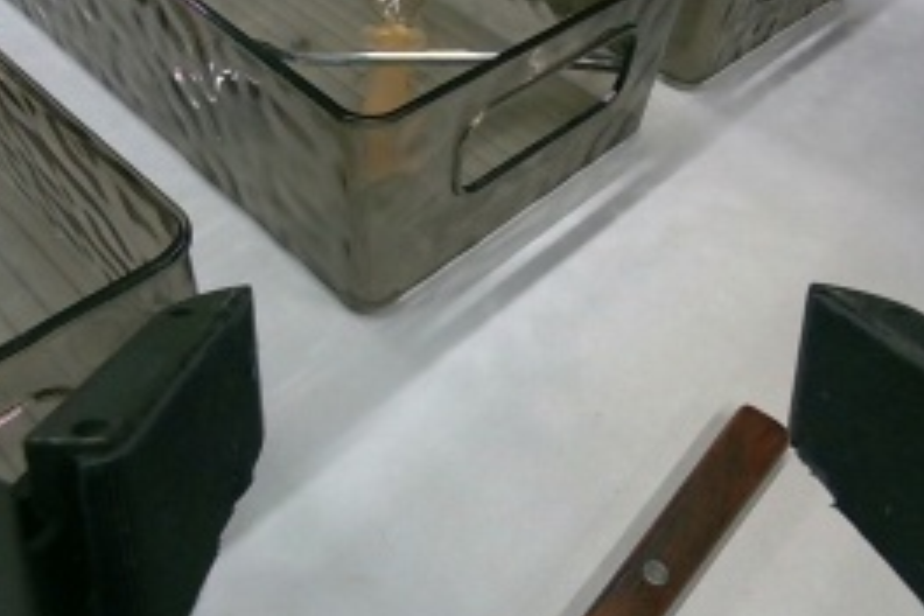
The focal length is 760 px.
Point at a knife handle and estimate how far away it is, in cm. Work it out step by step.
Location: (642, 596)
Endpoints: (642, 543), (693, 580)
Size in pixels = √((693 - 642)² + (580 - 543)²) = 63 px
True size ≈ 1.5 cm
Depth = focal length × true size / size in pixels = 760 × 1.5 / 63 = 18.1 cm
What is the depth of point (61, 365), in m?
0.14
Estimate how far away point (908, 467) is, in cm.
7.9
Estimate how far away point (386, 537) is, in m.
0.19
